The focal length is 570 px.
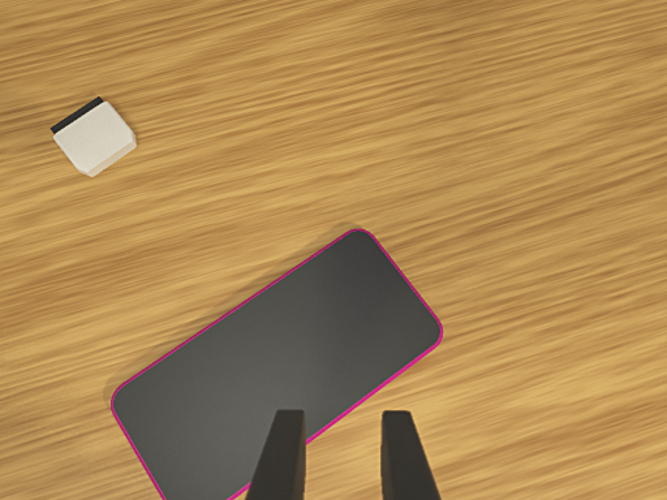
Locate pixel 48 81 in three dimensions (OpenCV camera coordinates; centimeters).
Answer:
(-17.1, -10.1, 34.5)

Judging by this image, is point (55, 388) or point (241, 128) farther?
point (241, 128)

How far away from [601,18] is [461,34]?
0.091 meters

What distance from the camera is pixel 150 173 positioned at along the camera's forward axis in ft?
1.077

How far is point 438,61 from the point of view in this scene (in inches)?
13.95

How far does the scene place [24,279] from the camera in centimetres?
30.8

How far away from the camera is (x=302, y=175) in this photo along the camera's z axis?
12.98 inches

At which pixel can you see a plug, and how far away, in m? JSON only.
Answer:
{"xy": [94, 137], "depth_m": 0.325}

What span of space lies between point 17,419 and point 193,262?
116mm

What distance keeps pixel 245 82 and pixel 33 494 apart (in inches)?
9.76

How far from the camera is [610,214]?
32.6 cm

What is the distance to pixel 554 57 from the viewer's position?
357 mm

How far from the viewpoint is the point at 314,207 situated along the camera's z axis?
32.4 cm

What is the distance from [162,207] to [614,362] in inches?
10.16

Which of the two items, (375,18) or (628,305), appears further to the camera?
(375,18)

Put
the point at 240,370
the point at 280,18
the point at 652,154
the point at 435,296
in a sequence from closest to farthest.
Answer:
1. the point at 240,370
2. the point at 435,296
3. the point at 652,154
4. the point at 280,18

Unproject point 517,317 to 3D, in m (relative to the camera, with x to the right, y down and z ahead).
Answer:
(0.099, 0.036, 0.307)

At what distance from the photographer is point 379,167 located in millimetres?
332

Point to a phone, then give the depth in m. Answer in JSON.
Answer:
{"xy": [271, 363], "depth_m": 0.289}
